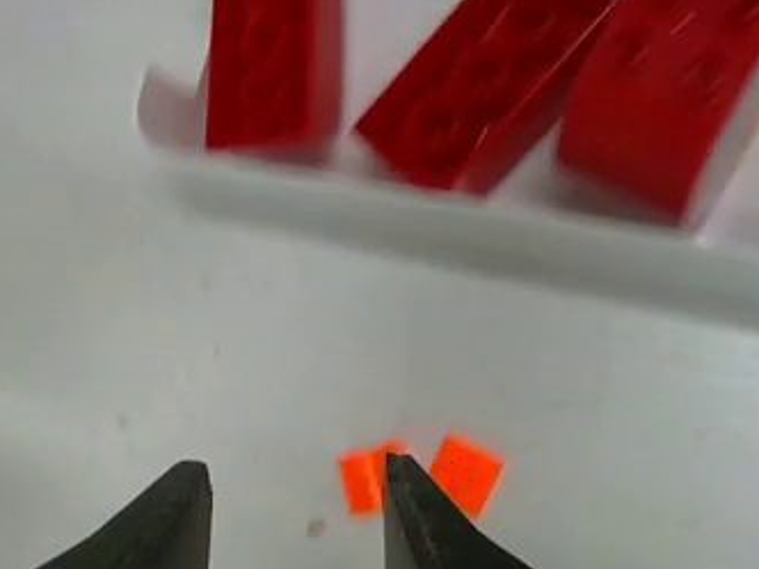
1. Quick check: is the hand left or right of the red lego @ (467, 108) in the frame?
left
2. Moving 4 centimeters along the pointing direction, do the gripper's fingertips overshoot the red lego @ (467, 108)?
No
